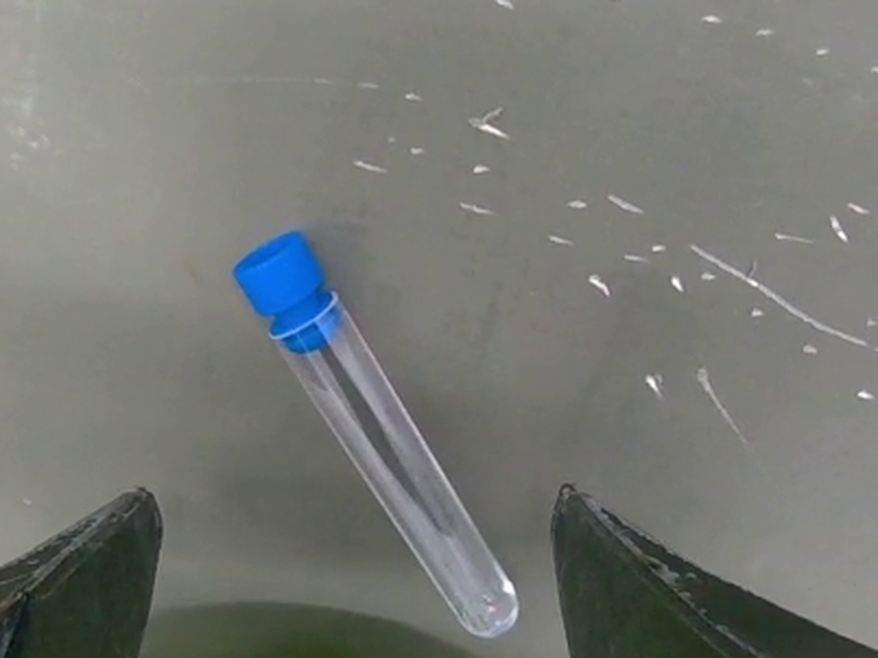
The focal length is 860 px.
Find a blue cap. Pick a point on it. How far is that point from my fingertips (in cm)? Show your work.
Where the fingertips would meet: at (354, 515), depth: about 14.9 cm
Blue cap: at (280, 272), depth: about 13.4 cm
Ahead = object depth - fingertip depth = 13.4 - 14.9 = -1.5 cm
Right of the fingertips: about -1.1 cm
Down from the fingertips: about -4.0 cm
Total distance = sqrt(ahead^2 + right^2 + down^2) = sqrt((-1.5)^2 + (-1.1)^2 + (-4.0)^2) = 4.4 cm
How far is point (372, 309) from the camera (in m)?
0.15
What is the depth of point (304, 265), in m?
0.14
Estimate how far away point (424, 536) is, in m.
0.17
